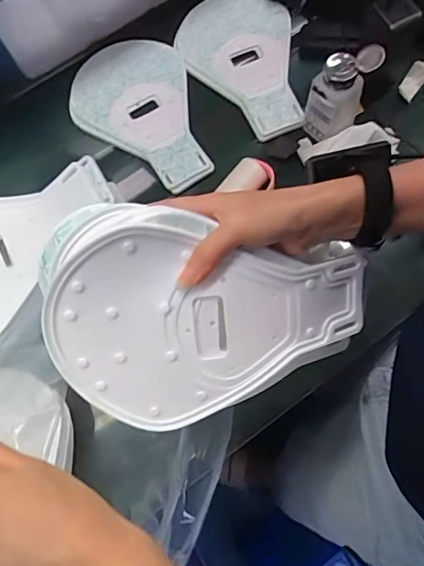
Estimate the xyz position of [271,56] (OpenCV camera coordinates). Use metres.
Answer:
(0.089, -0.339, 0.731)

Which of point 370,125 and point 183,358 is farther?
point 370,125

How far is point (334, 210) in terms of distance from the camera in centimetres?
36.0

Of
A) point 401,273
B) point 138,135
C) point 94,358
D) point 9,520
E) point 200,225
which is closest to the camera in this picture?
point 9,520

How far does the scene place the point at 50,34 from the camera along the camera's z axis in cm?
76.0

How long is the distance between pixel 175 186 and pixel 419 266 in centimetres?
33.7

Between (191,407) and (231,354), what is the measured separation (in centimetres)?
5.7

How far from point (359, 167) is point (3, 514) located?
12.85 inches

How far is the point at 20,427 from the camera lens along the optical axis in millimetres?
541

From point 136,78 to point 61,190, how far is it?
26.7 cm

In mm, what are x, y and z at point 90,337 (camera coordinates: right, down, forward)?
(-93, 42, 386)

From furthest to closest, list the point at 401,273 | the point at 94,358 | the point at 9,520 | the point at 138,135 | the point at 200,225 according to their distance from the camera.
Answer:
the point at 138,135 → the point at 401,273 → the point at 94,358 → the point at 200,225 → the point at 9,520

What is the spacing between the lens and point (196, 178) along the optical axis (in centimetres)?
69.0

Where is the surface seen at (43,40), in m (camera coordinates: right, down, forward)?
(-0.259, -0.373, 0.763)

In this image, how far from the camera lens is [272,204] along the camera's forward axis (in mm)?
359

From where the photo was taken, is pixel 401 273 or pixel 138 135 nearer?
pixel 401 273

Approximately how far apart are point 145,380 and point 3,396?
22.9 centimetres

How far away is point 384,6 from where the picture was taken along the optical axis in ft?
1.96

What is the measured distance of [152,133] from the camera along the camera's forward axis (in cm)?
70.9

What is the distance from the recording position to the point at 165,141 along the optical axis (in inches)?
27.72

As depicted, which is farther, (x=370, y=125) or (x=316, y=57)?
(x=316, y=57)

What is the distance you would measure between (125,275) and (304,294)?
14.2 centimetres

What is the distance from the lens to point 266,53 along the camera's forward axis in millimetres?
735
